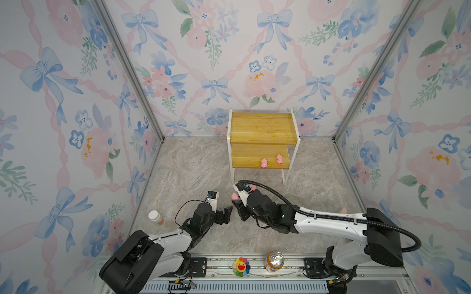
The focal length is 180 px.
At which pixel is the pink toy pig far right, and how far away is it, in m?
(280, 158), 0.884 m
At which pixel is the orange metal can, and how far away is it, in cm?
(274, 261), 67.3 cm
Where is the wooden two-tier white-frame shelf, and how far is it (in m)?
(257, 140), 0.759 m
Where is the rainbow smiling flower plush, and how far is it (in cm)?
(241, 266), 75.3 cm
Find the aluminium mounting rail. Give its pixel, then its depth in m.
(226, 273), 0.747 m
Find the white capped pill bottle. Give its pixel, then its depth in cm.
(154, 215), 81.9 cm
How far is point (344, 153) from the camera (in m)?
1.182
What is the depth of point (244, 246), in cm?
80.9
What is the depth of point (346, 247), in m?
0.586
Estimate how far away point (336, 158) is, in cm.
112.4
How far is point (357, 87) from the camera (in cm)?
97.8
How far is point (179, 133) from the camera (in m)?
1.236
